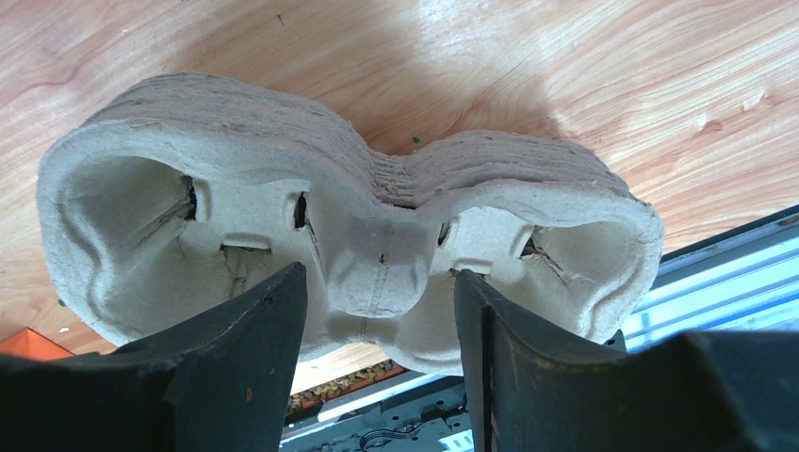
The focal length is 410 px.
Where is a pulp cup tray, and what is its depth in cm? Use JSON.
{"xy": [236, 141], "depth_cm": 11.0}
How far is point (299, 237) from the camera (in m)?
0.17
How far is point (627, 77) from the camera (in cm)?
19.7
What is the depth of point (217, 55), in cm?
17.5
